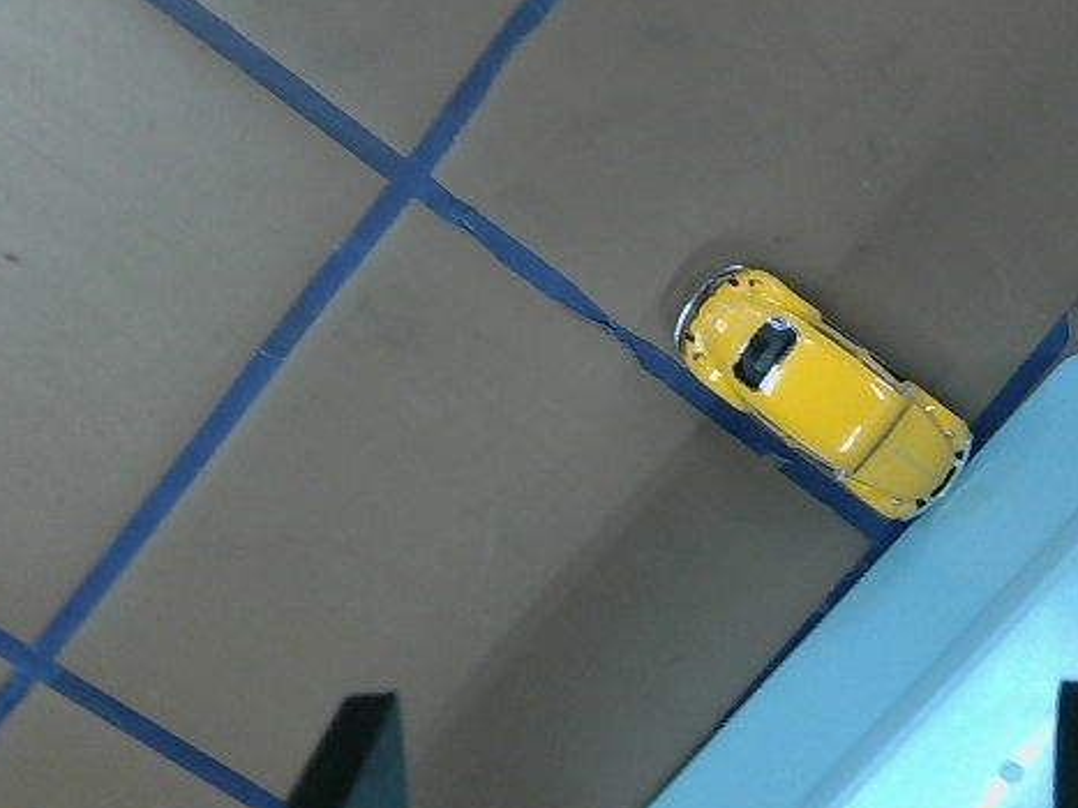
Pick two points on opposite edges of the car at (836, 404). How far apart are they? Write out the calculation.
Physical span: about 12.2 cm
Endpoints: (693, 295), (946, 488)
Apparent span = sqrt((946 - 693)^2 + (488 - 295)^2) = 318 px
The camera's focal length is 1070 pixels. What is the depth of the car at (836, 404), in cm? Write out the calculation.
Distance = focal length * physical span / apparent span = 1070 * 12.2 / 318 = 41.1 cm
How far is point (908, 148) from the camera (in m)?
0.405
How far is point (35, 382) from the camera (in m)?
0.395
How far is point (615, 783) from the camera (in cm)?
44.7
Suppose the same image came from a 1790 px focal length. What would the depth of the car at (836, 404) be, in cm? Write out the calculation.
Distance = focal length * physical span / apparent span = 1790 * 12.2 / 318 = 68.7 cm
